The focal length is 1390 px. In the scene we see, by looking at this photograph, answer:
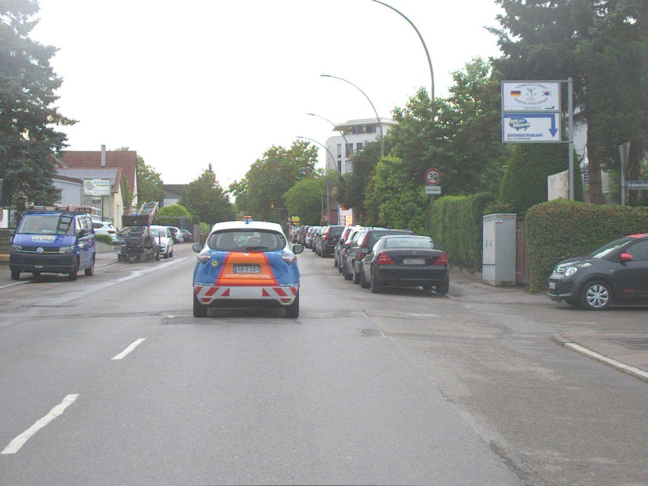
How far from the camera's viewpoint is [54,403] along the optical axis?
11773 millimetres

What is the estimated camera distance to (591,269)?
2605cm

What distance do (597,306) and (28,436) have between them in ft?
58.1

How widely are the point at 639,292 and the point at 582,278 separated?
107 centimetres

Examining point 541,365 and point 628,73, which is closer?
point 541,365

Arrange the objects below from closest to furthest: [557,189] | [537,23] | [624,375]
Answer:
[624,375] → [557,189] → [537,23]

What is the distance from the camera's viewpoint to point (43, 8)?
51832 mm

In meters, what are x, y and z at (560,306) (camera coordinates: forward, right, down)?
(27.74, 4.71, 1.26)

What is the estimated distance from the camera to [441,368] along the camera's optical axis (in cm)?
1489

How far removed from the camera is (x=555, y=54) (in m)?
36.8

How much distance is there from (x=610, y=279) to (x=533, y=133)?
5.06 m

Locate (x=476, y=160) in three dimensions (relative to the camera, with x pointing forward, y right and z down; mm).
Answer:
(50976, 5582, -3006)

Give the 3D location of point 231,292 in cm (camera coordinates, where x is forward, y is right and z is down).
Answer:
(2125, -142, 75)

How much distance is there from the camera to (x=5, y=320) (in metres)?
22.5

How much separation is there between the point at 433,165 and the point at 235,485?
43343 mm

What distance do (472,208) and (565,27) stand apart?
6.39 metres

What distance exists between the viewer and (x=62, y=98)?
2057 inches

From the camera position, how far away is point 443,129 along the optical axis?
50.1 m

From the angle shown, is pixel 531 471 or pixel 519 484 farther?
pixel 531 471

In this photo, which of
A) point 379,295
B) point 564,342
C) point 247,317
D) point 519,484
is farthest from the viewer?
point 379,295

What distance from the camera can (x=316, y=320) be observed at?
2215cm

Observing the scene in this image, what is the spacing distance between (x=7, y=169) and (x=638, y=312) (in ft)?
96.5

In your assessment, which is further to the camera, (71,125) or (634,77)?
(71,125)
